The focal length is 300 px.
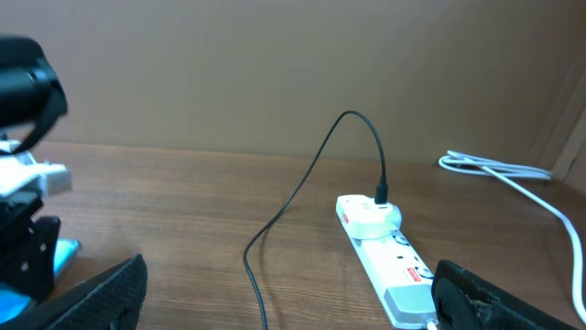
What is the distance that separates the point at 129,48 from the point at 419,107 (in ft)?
1.879

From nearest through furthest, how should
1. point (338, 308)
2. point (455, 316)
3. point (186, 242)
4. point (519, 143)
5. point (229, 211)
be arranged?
point (455, 316) < point (338, 308) < point (186, 242) < point (229, 211) < point (519, 143)

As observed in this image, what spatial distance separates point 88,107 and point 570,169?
3.234 feet

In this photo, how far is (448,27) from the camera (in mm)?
523

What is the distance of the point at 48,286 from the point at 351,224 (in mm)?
313

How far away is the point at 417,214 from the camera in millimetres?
458

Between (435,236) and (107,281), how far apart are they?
1.396 feet

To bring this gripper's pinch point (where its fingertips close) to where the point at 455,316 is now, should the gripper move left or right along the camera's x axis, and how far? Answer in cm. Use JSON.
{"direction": "right", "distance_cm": 4.7}

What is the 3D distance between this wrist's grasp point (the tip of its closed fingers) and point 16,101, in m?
0.249

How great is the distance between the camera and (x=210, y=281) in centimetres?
31.8

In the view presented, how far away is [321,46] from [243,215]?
1.109ft

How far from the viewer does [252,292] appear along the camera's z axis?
0.308 m

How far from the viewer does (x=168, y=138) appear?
2.088 ft

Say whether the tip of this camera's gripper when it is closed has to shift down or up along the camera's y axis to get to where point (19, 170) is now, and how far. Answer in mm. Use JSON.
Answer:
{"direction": "up", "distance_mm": 29}

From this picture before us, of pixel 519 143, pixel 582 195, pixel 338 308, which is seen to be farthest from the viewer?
pixel 519 143

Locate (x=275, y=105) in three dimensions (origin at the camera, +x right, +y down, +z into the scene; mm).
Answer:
(-30, -116, 597)

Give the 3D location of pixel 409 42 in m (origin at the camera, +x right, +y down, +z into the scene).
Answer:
(0.217, -0.220, 0.537)

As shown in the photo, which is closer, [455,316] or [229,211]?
[455,316]

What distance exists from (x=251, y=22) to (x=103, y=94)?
338 millimetres

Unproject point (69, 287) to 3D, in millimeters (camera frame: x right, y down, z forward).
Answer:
(-226, 126, 301)

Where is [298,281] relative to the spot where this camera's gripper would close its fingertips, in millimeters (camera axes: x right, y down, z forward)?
(9, 94, 230)

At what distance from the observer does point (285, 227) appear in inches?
16.21

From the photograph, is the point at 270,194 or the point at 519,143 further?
the point at 519,143

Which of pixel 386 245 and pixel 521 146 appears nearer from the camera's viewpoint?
pixel 386 245

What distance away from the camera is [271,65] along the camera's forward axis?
564 millimetres

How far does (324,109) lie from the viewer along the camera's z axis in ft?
1.957

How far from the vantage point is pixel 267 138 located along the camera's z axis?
2.061 feet
